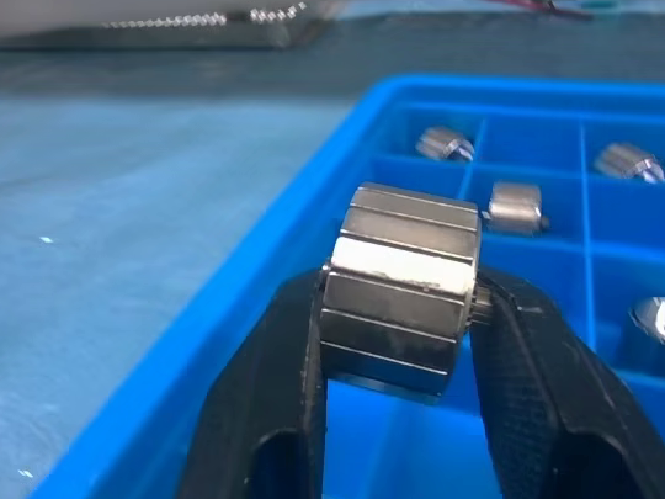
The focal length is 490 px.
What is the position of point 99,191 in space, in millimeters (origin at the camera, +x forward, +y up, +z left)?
(318, 38, 152)

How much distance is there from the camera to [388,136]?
0.253 m

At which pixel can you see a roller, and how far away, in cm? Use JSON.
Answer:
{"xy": [403, 288], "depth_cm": 8.0}

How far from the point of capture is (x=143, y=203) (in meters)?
0.299

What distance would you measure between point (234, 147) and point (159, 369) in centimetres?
25.1

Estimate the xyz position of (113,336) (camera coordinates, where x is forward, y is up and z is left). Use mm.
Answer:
(211, -38, 94)

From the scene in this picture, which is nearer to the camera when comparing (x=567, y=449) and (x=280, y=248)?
(x=567, y=449)

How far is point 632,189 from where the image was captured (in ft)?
0.647

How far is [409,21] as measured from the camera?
1.909 ft

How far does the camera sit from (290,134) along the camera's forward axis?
35.8cm

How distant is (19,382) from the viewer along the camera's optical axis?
196mm

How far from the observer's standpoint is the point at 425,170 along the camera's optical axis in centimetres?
22.5

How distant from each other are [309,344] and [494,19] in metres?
0.597

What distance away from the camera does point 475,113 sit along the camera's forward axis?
9.99 inches

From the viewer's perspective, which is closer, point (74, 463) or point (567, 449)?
point (567, 449)

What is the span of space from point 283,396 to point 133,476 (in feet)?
0.221

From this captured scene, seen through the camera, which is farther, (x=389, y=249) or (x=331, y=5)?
(x=331, y=5)

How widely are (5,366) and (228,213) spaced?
128mm
